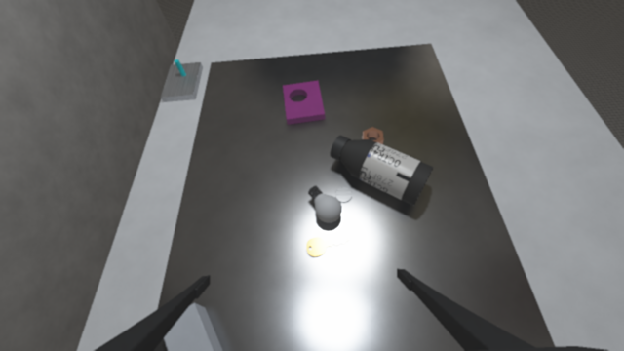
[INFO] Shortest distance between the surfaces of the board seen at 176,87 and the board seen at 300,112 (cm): 13.9
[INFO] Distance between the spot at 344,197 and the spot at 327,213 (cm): 4.5
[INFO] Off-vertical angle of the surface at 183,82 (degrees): 90
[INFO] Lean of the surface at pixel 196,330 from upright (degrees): 90
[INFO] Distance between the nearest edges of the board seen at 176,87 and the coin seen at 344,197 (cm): 27.5
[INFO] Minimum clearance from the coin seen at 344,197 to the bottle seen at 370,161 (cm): 1.6
